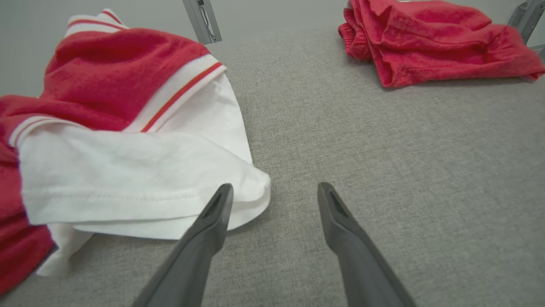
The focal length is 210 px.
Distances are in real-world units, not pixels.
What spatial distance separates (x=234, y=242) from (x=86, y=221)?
3.07 inches

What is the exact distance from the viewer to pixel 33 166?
0.096 m

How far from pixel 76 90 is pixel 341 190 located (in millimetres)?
178

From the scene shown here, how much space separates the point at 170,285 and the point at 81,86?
143 millimetres

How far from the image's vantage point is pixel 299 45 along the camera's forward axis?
0.864ft

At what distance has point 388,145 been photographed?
148 mm

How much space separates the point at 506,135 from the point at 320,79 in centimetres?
14.8

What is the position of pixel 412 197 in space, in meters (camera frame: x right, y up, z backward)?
(0.084, -0.017, -0.124)

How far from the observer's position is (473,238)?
0.350 feet

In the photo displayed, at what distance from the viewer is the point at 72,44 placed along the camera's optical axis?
0.405 feet

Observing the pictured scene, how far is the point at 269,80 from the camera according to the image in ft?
0.705

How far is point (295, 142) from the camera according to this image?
6.23 inches

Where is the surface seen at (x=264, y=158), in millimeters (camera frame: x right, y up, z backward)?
(-5, 8, -153)

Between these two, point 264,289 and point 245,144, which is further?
point 245,144

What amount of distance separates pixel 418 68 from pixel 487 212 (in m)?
0.124

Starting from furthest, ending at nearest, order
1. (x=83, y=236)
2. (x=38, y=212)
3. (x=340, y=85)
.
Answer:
(x=340, y=85)
(x=83, y=236)
(x=38, y=212)

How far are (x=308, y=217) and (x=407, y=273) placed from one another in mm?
56

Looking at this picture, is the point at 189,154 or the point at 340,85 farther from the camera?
the point at 340,85

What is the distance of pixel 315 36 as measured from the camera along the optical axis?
0.276 metres

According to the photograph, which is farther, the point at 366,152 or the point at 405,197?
the point at 366,152

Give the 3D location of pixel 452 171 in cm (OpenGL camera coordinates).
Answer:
(11.4, -0.1, -12.9)

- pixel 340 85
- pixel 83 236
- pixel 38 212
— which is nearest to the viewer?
pixel 38 212

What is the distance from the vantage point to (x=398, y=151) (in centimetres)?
14.4
